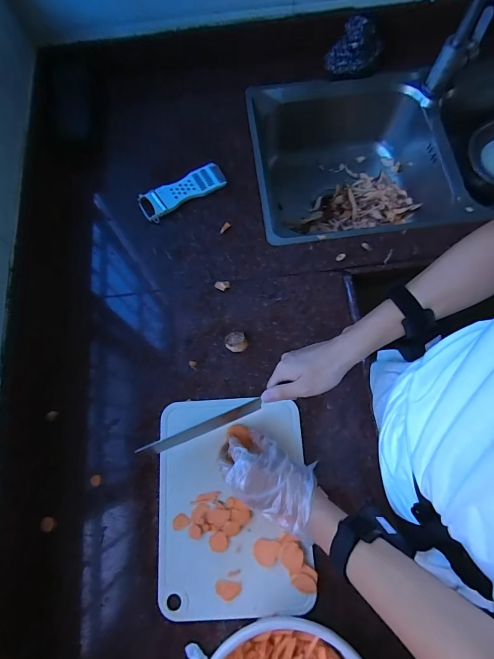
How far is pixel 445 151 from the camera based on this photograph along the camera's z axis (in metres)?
0.710

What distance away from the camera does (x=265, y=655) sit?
1.327 ft

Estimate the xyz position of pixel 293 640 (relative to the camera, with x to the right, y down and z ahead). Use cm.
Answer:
(5.7, 38.4, 41.7)

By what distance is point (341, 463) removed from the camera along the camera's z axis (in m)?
0.518

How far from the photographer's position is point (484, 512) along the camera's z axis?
28.6 centimetres

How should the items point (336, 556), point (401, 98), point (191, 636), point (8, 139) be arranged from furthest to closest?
point (401, 98) → point (8, 139) → point (191, 636) → point (336, 556)

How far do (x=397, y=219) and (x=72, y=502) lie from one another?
86.1cm

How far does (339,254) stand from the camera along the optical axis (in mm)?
619

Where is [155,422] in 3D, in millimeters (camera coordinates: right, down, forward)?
(-147, 149, 541)

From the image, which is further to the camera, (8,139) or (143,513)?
(8,139)

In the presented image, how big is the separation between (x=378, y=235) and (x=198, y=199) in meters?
0.343

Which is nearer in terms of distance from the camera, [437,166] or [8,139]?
[8,139]

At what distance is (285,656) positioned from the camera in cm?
40.4

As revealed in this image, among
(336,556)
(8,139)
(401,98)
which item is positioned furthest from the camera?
(401,98)

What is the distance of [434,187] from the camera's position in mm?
755

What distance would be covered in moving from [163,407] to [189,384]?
5.5 cm

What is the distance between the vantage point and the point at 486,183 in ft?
2.560

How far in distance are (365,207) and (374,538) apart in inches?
28.01

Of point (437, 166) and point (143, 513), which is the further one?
point (437, 166)

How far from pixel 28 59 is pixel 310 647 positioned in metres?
1.089

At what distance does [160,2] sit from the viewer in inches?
26.59

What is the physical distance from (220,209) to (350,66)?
392 millimetres

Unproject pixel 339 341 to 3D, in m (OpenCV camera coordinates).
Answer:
(0.120, 0.015, 0.442)
